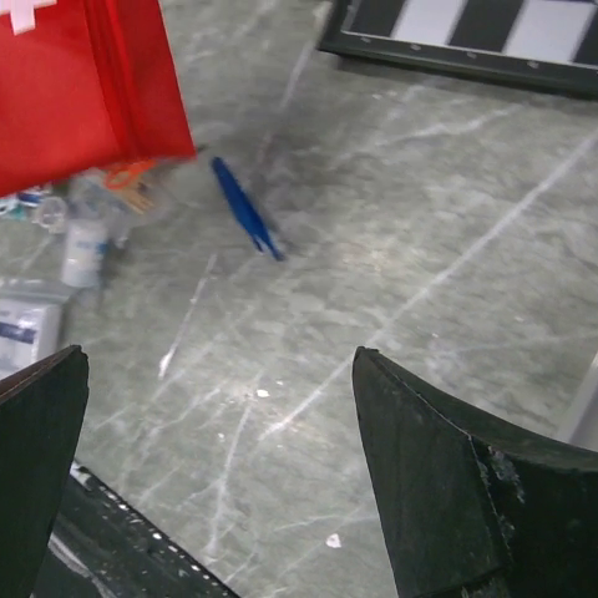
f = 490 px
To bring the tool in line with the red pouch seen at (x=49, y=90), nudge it left.
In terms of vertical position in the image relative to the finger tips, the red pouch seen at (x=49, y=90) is further up.
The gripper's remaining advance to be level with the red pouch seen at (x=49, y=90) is 15.0 centimeters.
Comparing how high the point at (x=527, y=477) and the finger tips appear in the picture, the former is lower.
